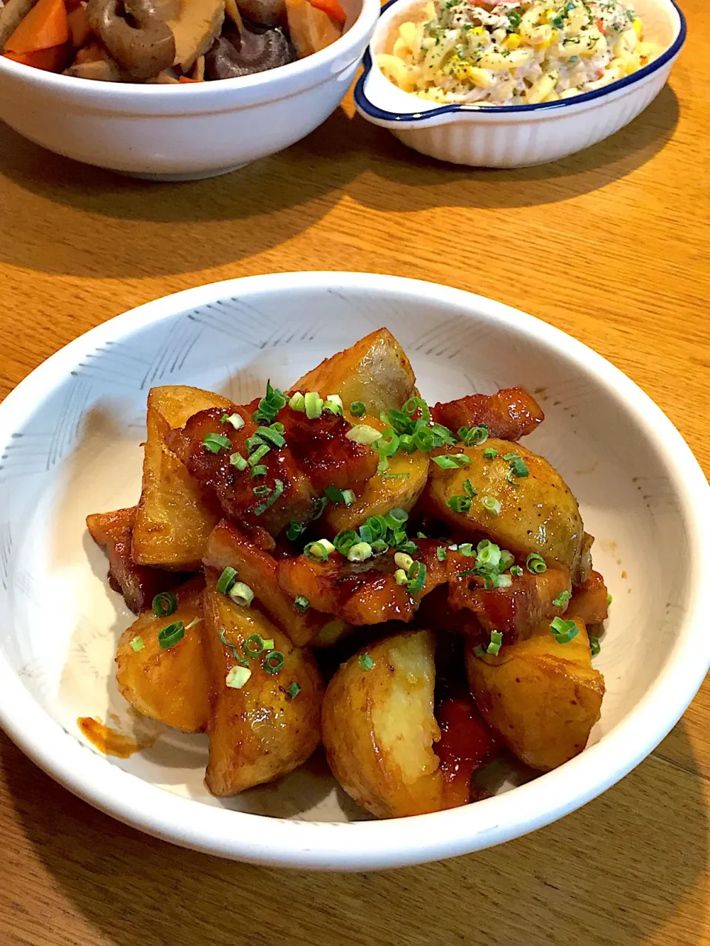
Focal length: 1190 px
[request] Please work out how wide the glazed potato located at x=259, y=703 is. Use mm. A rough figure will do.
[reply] 30 millimeters
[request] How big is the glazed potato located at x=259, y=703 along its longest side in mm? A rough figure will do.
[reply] 56 millimeters
